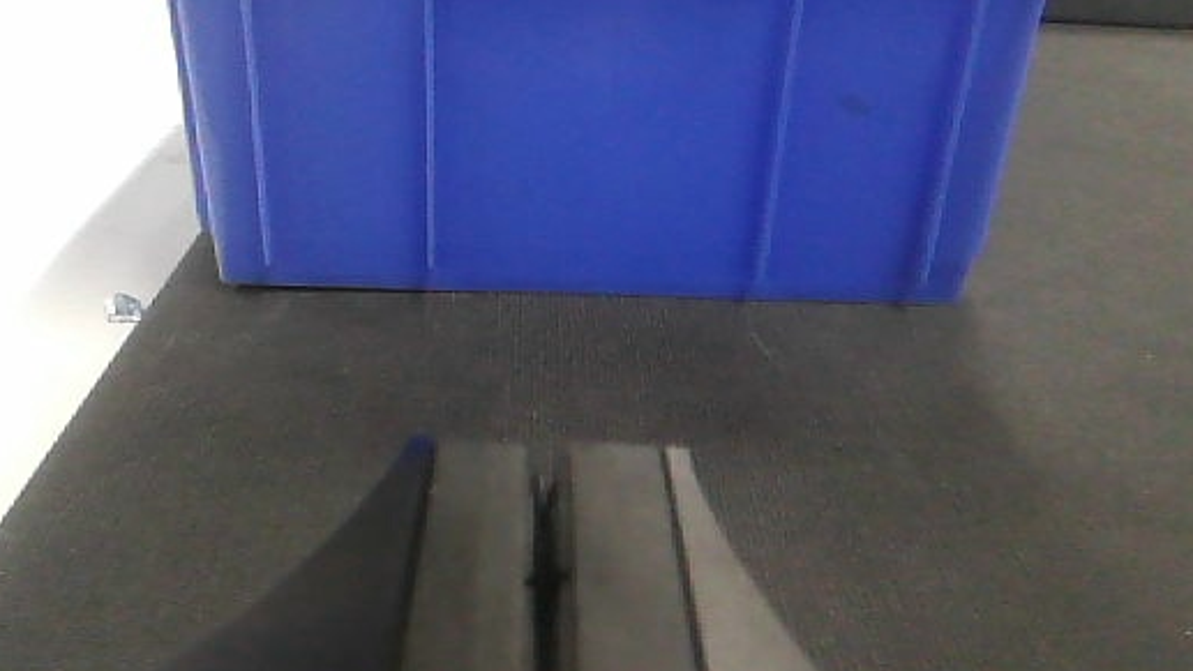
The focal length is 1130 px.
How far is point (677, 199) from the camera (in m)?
0.453
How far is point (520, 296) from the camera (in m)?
0.472
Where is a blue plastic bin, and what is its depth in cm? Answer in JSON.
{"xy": [591, 74], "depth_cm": 42.7}
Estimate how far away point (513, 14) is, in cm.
41.5
